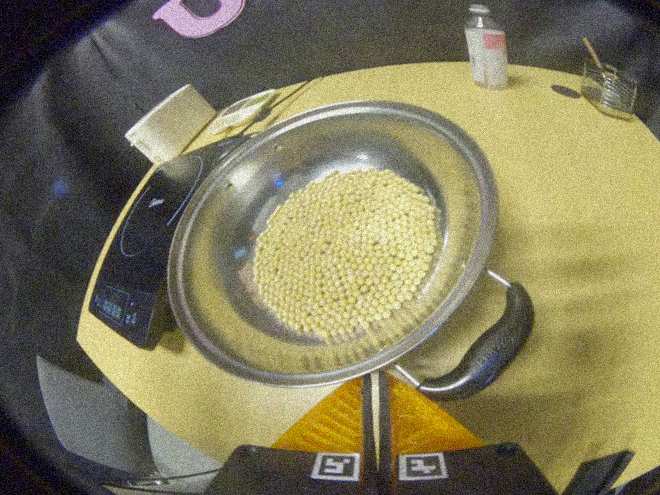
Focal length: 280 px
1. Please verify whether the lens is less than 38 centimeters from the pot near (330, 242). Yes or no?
Yes.
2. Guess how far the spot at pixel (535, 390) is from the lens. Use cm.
~12.5 centimeters.
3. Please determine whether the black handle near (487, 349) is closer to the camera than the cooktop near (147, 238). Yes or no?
Yes.
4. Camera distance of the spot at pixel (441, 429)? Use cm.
~7.6 centimeters.
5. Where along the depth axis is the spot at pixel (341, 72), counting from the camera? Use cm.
~54.0 centimeters.
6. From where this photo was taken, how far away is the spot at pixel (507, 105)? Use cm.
~28.9 centimeters.
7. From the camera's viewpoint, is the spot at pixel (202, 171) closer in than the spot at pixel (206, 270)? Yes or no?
No.
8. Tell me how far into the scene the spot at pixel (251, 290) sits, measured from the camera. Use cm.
~25.6 centimeters.
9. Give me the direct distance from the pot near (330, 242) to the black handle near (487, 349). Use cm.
~16.8 centimeters.
